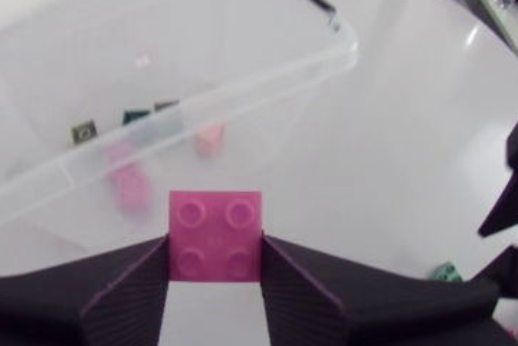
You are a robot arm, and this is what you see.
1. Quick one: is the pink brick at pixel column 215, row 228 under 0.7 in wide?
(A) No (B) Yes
A
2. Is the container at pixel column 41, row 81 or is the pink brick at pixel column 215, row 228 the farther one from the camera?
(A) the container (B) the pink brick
A
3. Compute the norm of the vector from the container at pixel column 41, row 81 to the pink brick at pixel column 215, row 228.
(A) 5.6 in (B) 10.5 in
B
